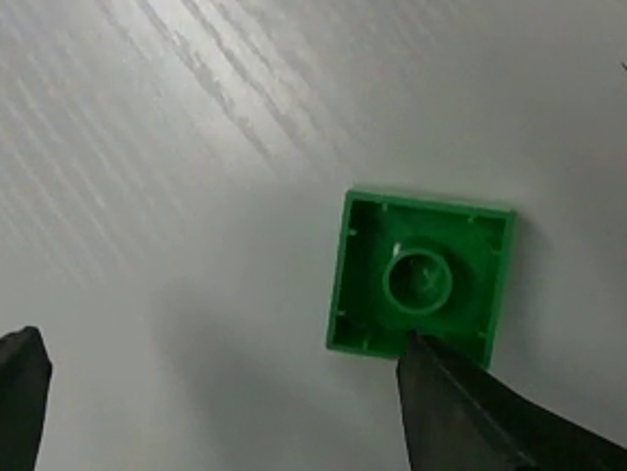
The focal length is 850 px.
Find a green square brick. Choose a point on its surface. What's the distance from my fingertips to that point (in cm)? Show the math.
Where the fingertips would meet: at (220, 359), depth ≈ 14.9 cm
Green square brick: at (420, 264), depth ≈ 16.5 cm
Forward = object depth − fingertip depth = 16.5 − 14.9 = 1.6 cm
Right of the fingertips ≈ 3.8 cm
Down from the fingertips ≈ -1.6 cm
Distance = √(forward² + right² + down²) = √(1.6² + 3.8² + (-1.6)²) = 4.4 cm
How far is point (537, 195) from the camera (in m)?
0.174
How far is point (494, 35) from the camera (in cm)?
17.1
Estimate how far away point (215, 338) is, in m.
0.194
